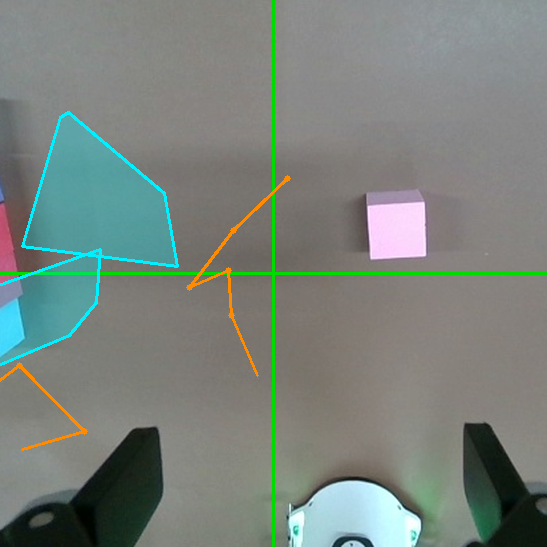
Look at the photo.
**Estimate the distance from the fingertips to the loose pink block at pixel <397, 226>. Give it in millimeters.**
395

